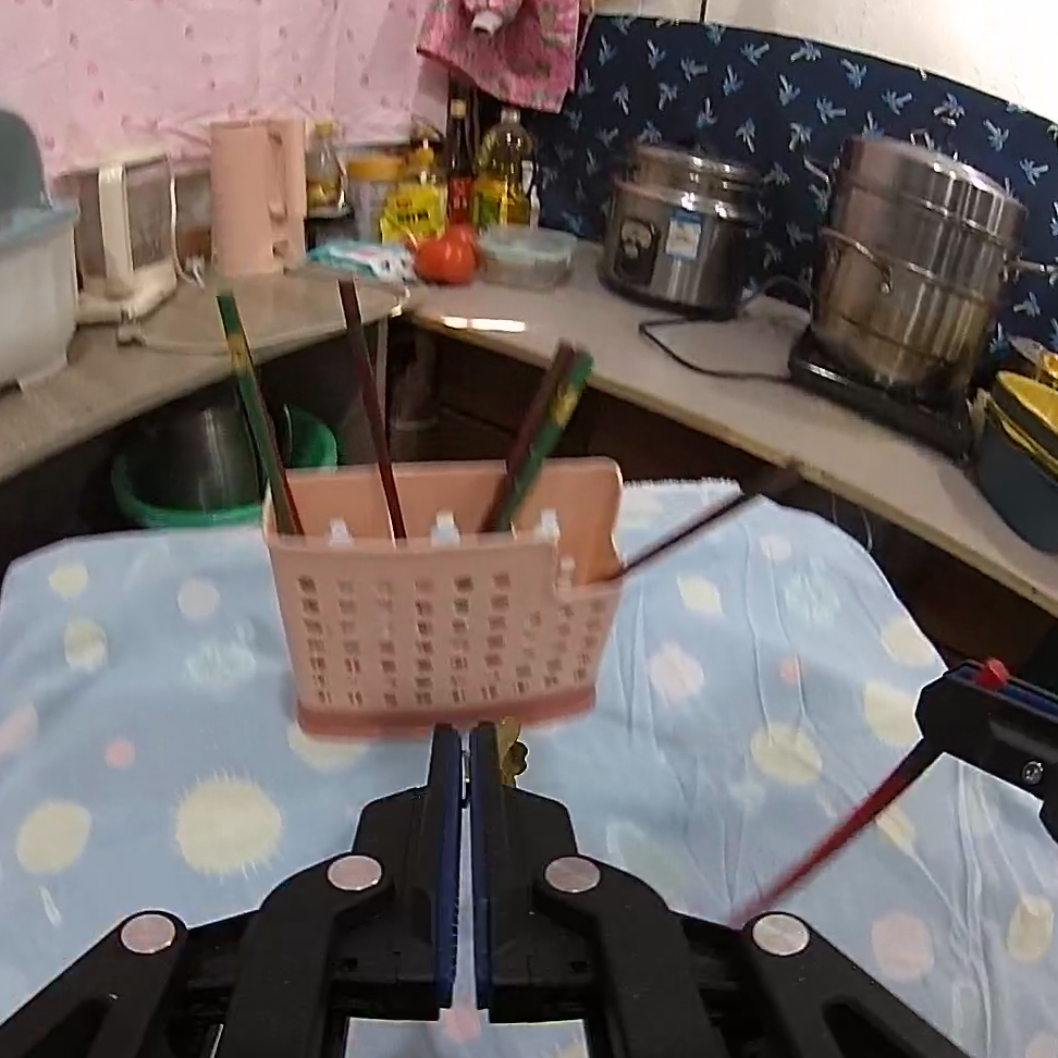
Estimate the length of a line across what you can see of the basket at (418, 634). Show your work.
Real size ≈ 17.7 cm
Opposite edges: (279, 605), (619, 589)
Size in the image = √((619 − 279)² + (605 − 589)²) = 340 px
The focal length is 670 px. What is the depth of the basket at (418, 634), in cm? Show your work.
Distance from the camera = focal length × real size / size in the image = 670 × 17.7 / 340 = 34.9 cm
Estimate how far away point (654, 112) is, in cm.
103.8
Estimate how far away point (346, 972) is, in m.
0.07
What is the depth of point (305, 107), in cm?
95.9
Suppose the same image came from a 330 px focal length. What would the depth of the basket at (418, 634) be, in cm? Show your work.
Distance from the camera = focal length × real size / size in the image = 330 × 17.7 / 340 = 17.2 cm
